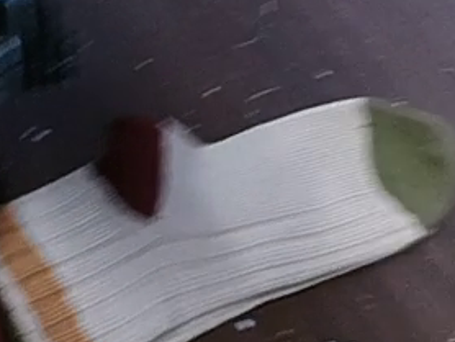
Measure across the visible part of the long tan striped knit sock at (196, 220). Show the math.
Physical size ≈ 7.7 cm
Opposite edges: (160, 149), (242, 311)
Size in pixels = √((242 - 160)² + (311 - 149)²) = 182 px
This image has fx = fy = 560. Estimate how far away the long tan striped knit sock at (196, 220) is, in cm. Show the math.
Distance = focal length · physical size / size in pixels = 560 · 7.7 / 182 = 23.7 cm
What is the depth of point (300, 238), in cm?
24.1
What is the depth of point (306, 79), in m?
0.309
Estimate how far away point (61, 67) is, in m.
0.132
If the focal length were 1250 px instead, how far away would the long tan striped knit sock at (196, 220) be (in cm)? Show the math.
Distance = focal length · physical size / size in pixels = 1250 · 7.7 / 182 = 52.9 cm
